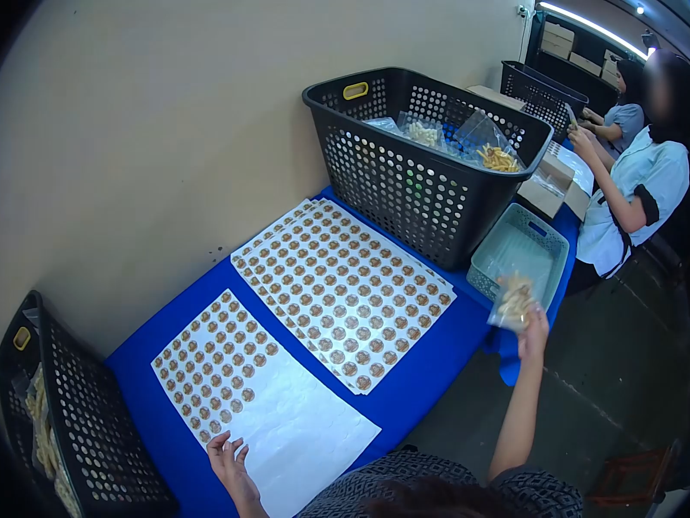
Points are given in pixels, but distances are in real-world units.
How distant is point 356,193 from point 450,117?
40.8 cm

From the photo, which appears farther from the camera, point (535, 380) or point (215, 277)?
point (215, 277)

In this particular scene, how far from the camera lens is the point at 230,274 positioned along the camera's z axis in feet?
2.22

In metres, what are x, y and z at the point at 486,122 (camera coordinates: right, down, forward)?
(0.399, -0.389, 0.604)

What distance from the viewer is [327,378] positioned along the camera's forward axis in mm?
507

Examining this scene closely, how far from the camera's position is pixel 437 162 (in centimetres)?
39.2

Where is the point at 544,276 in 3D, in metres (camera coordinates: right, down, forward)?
(0.555, 0.054, 0.587)

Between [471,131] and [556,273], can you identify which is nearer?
[556,273]

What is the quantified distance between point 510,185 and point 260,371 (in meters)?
0.61

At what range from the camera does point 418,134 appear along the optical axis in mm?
773

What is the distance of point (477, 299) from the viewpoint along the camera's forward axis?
1.914ft

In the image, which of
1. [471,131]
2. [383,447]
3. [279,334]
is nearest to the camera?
[383,447]

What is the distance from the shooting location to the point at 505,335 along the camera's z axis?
2.002 feet

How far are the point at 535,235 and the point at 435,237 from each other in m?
0.40

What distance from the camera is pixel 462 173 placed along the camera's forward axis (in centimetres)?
36.9

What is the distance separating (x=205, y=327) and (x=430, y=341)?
0.54 metres

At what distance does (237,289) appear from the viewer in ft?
2.13

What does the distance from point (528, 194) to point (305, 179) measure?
2.319 feet

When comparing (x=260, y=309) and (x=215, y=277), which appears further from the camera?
(x=215, y=277)

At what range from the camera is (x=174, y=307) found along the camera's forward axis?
62.1 cm

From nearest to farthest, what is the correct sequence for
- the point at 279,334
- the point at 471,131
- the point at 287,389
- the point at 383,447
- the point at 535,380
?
the point at 535,380 < the point at 383,447 < the point at 287,389 < the point at 279,334 < the point at 471,131

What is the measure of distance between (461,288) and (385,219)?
25.9cm

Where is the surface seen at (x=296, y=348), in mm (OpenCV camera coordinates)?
(-108, 194, 548)
